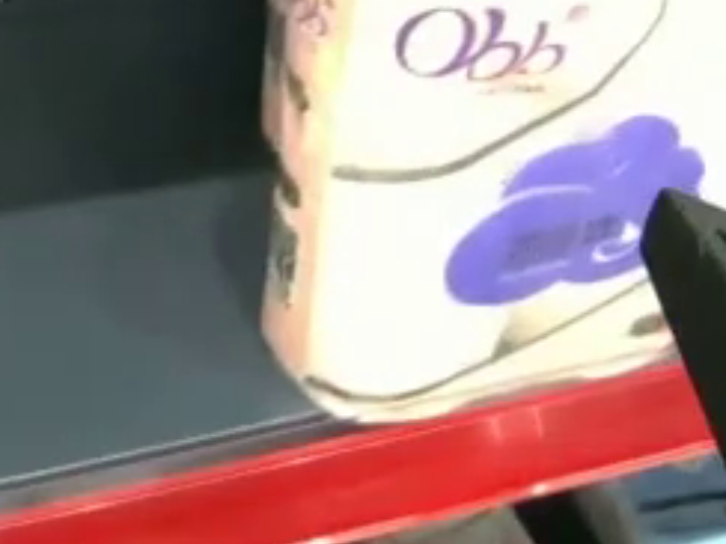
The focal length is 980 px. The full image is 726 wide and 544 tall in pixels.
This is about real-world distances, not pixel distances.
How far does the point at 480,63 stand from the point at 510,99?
0.01 metres

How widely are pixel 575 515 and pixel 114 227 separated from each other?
0.52 metres

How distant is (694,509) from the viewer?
78.2 centimetres

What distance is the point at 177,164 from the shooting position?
419 mm

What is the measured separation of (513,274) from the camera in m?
0.29

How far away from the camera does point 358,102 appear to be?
24.8cm

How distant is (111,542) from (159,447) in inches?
1.31

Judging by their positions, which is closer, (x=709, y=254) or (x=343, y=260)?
(x=709, y=254)

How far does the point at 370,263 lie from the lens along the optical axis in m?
0.28

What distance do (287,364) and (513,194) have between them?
11.2cm

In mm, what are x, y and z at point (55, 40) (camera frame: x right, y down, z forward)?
(-153, -115, 473)

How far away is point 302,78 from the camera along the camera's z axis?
0.867ft

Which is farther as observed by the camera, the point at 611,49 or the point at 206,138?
the point at 206,138

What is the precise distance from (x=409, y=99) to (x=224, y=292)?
0.15 m

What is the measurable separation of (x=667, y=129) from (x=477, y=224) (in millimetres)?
53

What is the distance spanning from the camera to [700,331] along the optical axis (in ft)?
0.41

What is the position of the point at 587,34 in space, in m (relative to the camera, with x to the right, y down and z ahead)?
(0.050, -0.054, 0.235)

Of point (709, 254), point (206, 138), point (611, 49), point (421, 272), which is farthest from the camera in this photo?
point (206, 138)

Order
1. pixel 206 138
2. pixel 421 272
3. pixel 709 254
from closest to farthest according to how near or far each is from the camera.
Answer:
pixel 709 254, pixel 421 272, pixel 206 138

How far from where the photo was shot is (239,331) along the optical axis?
0.36 meters

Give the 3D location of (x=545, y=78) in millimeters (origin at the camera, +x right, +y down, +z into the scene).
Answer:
(42, -45, 241)

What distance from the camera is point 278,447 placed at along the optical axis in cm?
32.5
